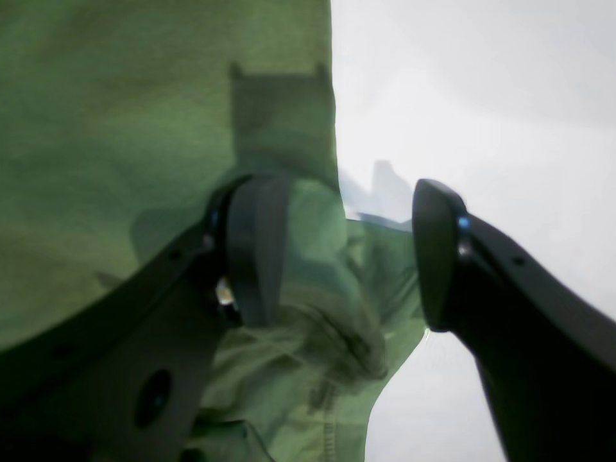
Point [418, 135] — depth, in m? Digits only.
0.151
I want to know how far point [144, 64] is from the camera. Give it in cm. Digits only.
11.8
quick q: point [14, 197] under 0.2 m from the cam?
yes
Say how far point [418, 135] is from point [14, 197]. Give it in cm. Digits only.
15.2
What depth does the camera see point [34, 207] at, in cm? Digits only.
13.0
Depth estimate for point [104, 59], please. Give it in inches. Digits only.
4.6
